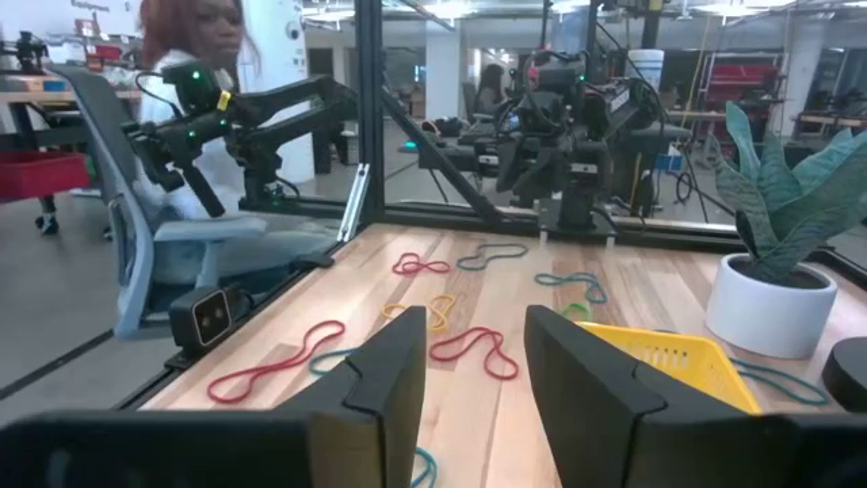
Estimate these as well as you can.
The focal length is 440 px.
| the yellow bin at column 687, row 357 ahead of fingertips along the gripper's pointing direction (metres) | 0.197 |
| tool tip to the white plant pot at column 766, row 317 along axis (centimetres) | 27.6 |
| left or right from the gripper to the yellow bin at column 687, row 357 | right |
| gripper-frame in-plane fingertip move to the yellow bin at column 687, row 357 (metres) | 0.187 right and 0.146 down |
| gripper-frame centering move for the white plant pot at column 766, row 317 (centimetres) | 30.7 right and 15.6 down |
